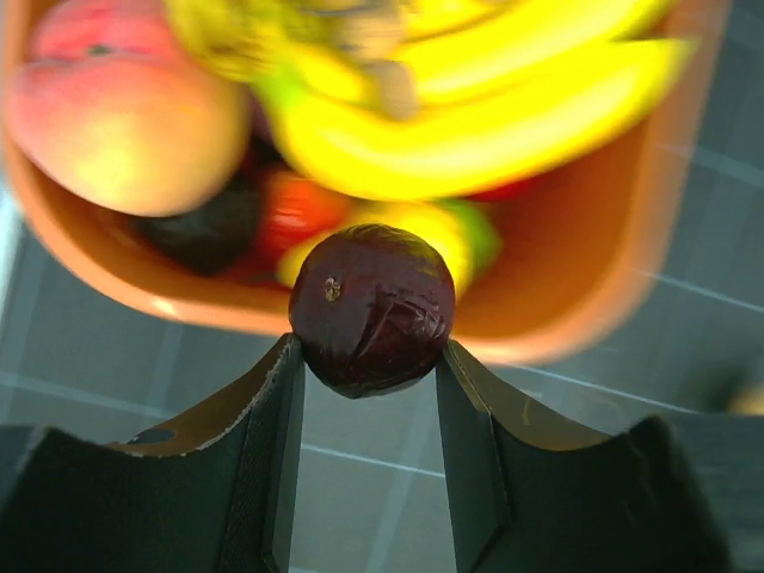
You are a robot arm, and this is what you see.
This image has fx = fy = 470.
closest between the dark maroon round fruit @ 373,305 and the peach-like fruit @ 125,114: the dark maroon round fruit
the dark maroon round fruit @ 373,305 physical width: 4.8 centimeters
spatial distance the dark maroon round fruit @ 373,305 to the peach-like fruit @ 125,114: 11.1 centimeters
